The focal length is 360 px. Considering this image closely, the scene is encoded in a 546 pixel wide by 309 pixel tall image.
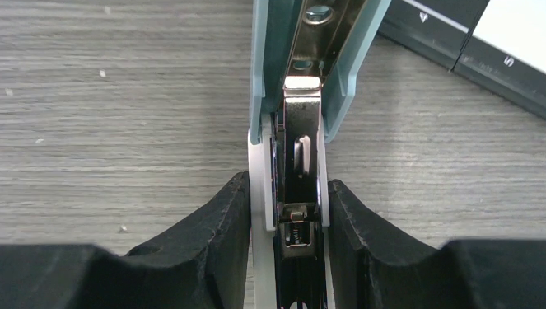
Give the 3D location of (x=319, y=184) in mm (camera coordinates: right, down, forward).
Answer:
(16, 10, 117)

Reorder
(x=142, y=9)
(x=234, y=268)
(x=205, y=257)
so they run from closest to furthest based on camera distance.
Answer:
(x=205, y=257), (x=234, y=268), (x=142, y=9)

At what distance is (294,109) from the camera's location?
11.0 cm

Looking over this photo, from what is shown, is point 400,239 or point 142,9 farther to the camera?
point 142,9

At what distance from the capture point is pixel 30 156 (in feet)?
0.550

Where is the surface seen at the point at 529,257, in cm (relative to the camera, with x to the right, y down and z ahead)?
(2.4, 1.0, 3.2)

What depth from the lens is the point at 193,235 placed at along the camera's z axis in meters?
0.088

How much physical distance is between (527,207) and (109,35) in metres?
0.203

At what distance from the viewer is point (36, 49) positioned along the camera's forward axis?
6.31 inches

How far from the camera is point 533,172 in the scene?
0.504 feet

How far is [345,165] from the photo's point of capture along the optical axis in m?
0.159

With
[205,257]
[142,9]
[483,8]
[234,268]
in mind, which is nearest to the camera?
[205,257]

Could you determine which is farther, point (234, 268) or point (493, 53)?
point (493, 53)

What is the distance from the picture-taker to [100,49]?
6.23 inches

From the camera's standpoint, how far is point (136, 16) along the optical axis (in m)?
0.155

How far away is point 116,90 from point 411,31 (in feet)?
0.412

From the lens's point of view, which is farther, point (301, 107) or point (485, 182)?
point (485, 182)

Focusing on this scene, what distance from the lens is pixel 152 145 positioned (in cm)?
16.3

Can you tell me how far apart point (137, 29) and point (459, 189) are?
0.159m

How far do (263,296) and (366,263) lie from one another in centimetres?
6.7

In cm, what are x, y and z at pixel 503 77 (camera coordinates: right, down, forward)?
(8.7, -2.9, 12.8)

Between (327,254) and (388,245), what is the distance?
0.049 m

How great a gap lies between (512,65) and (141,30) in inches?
5.99
